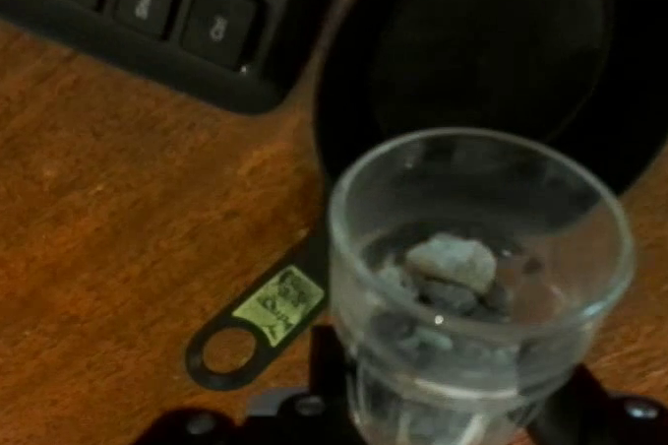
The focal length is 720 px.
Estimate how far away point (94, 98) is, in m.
0.228
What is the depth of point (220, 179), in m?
0.234
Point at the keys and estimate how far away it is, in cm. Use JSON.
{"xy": [219, 22], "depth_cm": 19.2}
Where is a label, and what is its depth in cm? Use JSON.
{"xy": [277, 304], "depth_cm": 21.1}
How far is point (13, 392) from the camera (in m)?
0.296
